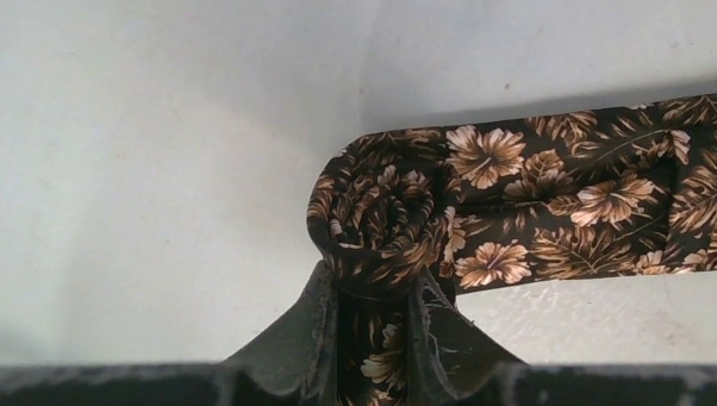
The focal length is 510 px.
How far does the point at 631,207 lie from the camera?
154mm

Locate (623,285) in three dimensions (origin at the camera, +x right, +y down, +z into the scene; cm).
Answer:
(9.9, 3.1, 18.4)

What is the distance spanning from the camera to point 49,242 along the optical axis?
197 millimetres

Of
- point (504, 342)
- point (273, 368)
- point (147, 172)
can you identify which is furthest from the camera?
point (504, 342)

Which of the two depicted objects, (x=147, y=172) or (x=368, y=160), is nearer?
(x=368, y=160)

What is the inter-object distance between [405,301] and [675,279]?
12.3cm

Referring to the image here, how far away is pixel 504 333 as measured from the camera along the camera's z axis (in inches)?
7.86

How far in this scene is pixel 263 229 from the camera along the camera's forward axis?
18.6 centimetres

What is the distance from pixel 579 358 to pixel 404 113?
0.416 feet

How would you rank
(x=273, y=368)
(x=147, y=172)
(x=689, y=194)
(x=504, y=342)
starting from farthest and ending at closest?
(x=504, y=342) → (x=147, y=172) → (x=689, y=194) → (x=273, y=368)

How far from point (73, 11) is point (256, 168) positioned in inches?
2.74

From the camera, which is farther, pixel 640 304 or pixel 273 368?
pixel 640 304

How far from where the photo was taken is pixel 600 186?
15.5cm

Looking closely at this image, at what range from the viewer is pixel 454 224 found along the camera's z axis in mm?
161

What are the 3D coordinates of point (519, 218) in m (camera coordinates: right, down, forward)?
(0.051, 0.005, 0.159)

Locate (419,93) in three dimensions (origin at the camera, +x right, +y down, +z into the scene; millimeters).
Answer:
(19, -34, 157)

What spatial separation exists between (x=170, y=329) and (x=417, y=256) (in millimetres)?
136

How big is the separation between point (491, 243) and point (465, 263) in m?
0.01

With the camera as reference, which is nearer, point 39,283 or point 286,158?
point 286,158

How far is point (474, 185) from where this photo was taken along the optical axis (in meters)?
0.16

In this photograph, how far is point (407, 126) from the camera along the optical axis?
163 mm

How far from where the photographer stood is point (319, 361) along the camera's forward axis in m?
0.08

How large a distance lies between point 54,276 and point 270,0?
0.14 metres
